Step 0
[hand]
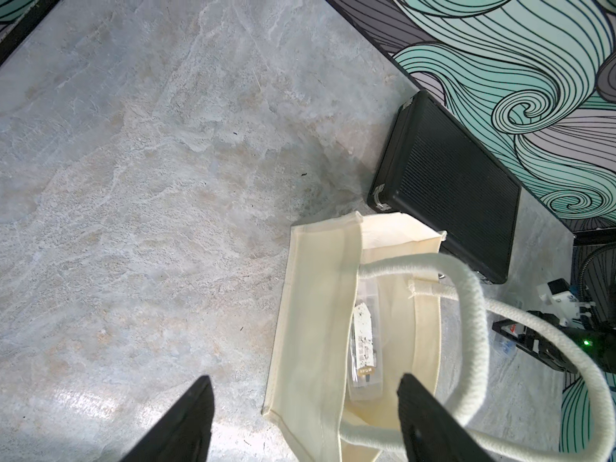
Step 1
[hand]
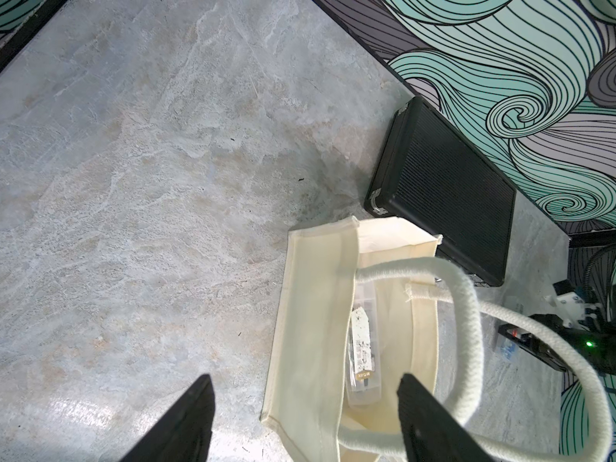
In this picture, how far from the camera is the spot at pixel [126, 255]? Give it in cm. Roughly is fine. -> ~30 cm
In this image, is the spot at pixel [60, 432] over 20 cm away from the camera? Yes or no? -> yes
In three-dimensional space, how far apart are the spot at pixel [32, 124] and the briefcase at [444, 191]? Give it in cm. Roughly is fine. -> ~57 cm
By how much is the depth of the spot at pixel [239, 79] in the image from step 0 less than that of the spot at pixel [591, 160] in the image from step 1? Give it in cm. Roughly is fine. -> 20 cm
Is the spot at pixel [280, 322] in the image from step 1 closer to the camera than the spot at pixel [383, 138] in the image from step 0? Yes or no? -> yes
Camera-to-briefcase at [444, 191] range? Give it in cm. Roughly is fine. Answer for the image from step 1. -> ~45 cm
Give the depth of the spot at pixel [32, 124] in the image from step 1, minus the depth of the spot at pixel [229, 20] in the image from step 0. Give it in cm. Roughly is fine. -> -11 cm
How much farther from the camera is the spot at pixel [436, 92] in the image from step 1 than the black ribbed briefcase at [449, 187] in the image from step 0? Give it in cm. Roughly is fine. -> 13 cm
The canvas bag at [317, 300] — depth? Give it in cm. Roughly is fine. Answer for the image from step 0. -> ~28 cm
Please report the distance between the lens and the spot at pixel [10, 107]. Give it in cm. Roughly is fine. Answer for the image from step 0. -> ~27 cm
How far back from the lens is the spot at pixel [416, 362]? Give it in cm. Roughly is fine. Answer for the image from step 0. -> ~29 cm
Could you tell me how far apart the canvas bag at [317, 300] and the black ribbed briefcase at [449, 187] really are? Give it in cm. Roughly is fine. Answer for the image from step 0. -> ~32 cm
